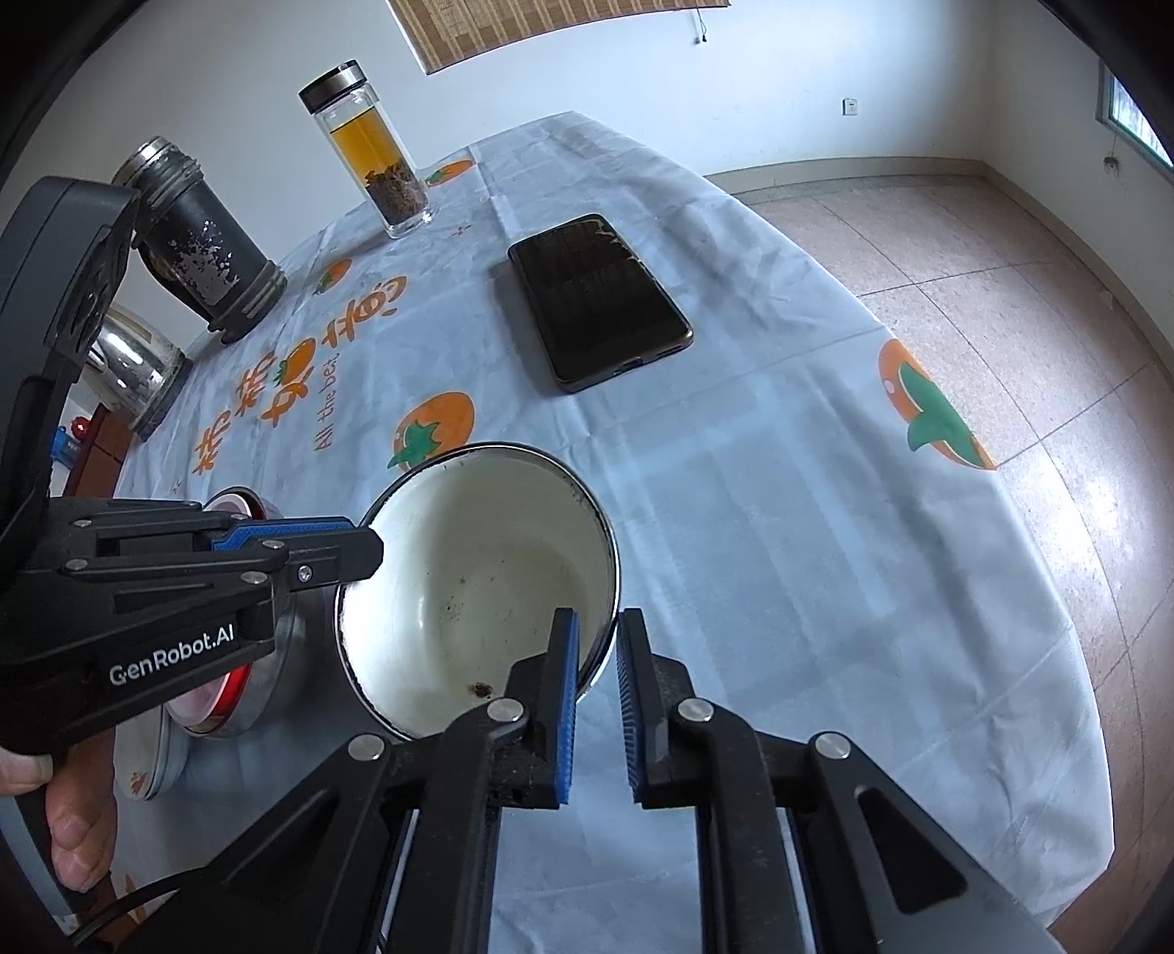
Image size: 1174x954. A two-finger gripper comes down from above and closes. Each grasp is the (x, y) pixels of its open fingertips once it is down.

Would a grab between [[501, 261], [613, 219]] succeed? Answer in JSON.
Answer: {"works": false, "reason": "off_balance"}

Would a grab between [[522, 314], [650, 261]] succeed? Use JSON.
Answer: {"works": true}

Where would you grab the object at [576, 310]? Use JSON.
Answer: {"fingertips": [[519, 313], [652, 261]]}

